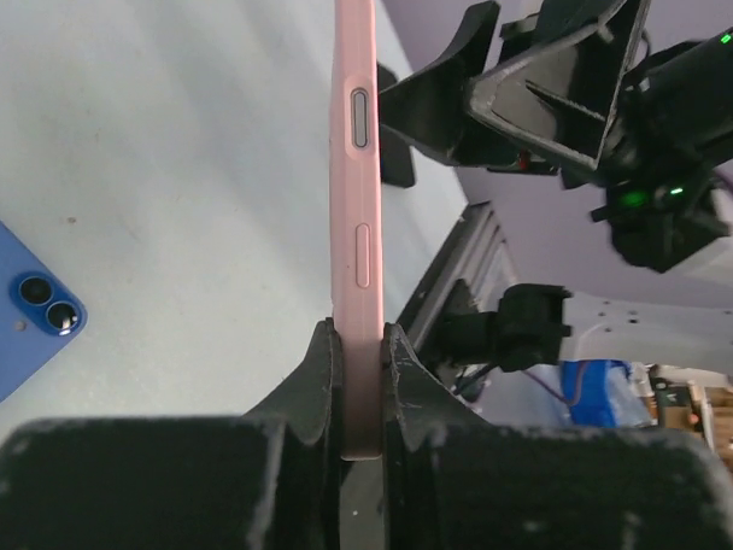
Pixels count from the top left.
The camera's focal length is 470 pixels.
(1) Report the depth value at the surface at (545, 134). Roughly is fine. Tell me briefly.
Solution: About 22 centimeters from the camera.
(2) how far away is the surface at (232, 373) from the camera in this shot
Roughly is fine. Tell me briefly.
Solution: 34 centimeters, roughly.
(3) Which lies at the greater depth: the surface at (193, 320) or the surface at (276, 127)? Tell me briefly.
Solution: Looks like the surface at (276, 127).
